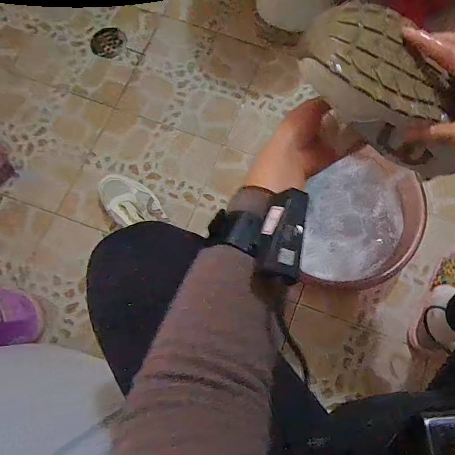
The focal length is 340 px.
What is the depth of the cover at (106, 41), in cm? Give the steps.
Edge pixels: (90, 42), (126, 41)
Actual size ≈ 9.5 cm
Size in pixels = √((126 − 90)² + (42 − 41)²) = 36 px
Depth = focal length × actual size / size in pixels = 340 × 9.5 / 36 = 89.7 cm
